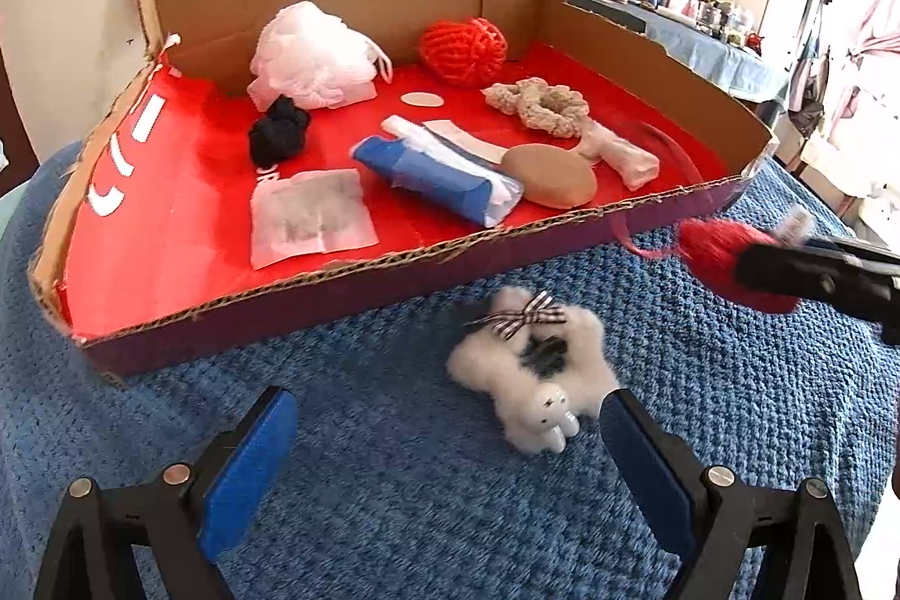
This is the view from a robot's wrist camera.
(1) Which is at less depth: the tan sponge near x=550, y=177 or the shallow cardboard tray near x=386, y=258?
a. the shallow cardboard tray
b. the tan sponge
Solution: a
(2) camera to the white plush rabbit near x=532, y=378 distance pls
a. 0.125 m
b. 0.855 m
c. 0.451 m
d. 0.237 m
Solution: a
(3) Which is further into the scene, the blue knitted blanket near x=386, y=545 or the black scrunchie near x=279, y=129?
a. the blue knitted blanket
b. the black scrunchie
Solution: b
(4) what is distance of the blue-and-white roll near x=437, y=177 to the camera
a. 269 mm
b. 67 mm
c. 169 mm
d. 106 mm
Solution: c
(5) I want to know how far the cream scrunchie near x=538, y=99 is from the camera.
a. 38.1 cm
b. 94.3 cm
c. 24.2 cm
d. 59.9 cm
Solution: c
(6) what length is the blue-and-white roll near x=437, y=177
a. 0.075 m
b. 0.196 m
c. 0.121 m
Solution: a
